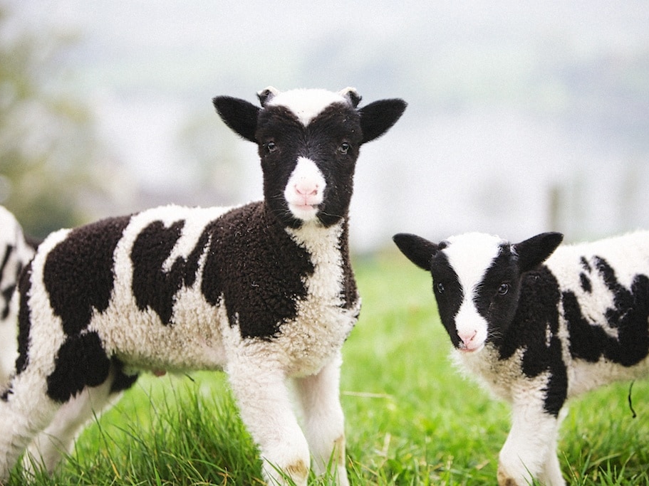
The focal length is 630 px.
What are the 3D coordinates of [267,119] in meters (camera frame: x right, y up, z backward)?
(-0.26, 0.57, -2.92)

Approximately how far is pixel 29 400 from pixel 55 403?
0.41 feet

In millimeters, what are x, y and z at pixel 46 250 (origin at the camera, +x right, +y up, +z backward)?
(-1526, -39, -3506)

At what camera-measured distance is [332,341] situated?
300cm

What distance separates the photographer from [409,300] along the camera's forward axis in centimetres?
887

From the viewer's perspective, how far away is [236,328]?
295 centimetres

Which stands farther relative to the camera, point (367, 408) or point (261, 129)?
point (367, 408)

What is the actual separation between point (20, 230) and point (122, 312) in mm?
2442

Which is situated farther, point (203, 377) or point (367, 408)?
point (203, 377)

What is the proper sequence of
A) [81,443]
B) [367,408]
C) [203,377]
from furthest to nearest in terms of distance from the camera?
[203,377]
[367,408]
[81,443]

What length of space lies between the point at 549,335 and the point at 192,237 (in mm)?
1928

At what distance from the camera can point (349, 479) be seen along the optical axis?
3.48 meters

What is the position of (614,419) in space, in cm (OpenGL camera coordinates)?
(193, -117, -417)

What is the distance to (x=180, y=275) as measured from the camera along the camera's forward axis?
10.4 feet

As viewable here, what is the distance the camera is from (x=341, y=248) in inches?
120

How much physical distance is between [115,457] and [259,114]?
214cm

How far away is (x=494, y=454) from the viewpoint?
4089 millimetres

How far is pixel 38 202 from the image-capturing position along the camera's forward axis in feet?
45.8

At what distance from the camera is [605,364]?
11.0 ft

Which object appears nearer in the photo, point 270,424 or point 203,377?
point 270,424

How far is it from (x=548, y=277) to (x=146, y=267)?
2.15 meters

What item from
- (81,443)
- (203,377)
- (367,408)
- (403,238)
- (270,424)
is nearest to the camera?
(270,424)

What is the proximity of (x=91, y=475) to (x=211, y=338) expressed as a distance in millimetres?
1097
